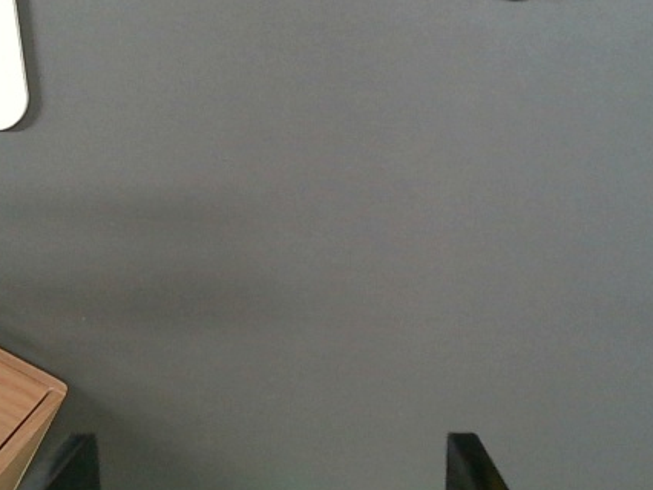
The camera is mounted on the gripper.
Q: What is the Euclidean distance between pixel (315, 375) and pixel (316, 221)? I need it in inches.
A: Looks like 6.7 in.
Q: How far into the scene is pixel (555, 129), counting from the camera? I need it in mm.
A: Depth: 542 mm.
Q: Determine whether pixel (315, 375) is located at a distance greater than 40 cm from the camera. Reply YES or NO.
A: YES
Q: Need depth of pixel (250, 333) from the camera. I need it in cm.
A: I'd say 60.8 cm.
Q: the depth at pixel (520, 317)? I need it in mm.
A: Maybe 603 mm.
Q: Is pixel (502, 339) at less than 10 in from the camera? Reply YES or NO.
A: NO
